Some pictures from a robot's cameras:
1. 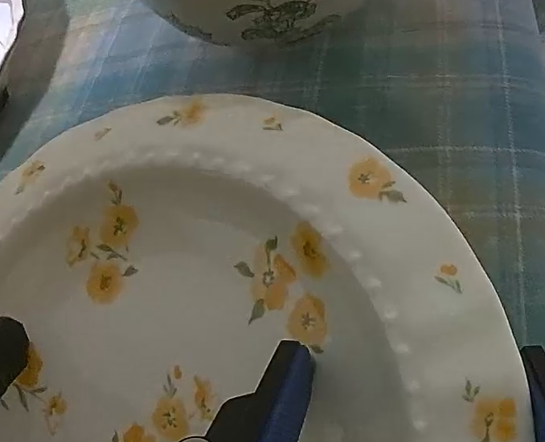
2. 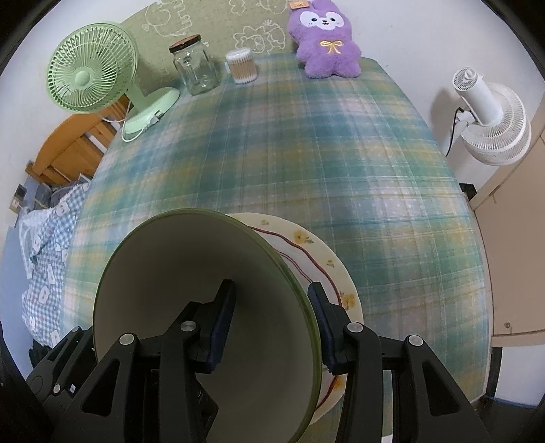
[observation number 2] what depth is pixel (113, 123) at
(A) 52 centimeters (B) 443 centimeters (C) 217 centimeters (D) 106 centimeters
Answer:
A
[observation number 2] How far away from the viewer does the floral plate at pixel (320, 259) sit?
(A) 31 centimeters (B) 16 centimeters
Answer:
B
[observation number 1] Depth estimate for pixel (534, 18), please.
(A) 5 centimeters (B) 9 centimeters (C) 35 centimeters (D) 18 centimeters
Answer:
D
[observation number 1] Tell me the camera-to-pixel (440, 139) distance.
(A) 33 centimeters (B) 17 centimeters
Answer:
B
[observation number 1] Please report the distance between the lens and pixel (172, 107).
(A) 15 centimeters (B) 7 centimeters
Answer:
A
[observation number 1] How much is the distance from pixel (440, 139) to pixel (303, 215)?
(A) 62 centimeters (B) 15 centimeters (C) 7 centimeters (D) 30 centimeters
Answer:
C
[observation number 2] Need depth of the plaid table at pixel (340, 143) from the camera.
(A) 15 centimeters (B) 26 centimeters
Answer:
B
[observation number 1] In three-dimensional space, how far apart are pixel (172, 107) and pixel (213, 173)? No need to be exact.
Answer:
3 centimeters
